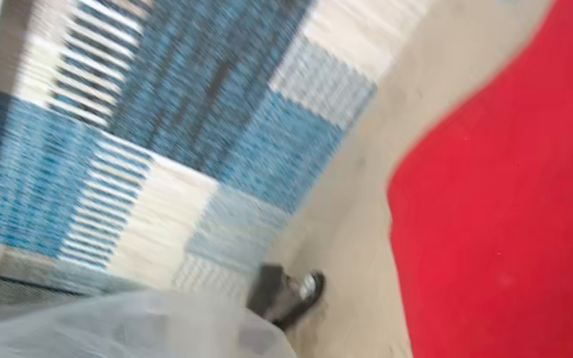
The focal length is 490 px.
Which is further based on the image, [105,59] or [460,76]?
[105,59]

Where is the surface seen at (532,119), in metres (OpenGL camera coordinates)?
(0.152, 0.033, -0.287)

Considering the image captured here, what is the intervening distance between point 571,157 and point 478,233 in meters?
0.071

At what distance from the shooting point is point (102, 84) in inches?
23.23

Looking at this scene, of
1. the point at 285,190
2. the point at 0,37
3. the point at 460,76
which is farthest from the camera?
the point at 285,190

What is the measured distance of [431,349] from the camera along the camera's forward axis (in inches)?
11.74

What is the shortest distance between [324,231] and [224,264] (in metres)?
0.230

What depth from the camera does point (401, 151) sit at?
19.14 inches

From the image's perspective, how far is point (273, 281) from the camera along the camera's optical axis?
527 millimetres

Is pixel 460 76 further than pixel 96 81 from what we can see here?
No

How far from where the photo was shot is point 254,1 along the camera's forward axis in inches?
21.63

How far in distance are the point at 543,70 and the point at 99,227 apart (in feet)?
1.939

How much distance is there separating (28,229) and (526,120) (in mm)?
636

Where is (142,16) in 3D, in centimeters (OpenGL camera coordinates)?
(-14.5, 15.3, -55.3)

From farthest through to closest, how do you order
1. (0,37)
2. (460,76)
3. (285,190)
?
1. (285,190)
2. (0,37)
3. (460,76)

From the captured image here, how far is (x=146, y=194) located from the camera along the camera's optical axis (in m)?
0.673

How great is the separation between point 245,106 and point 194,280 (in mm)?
288

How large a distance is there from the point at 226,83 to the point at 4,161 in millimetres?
280

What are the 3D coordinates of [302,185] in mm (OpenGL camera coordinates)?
(26, -11, -677)

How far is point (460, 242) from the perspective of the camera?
1.005 feet

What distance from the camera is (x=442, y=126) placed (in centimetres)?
37.2

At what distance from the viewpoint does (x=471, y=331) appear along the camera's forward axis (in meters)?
0.269
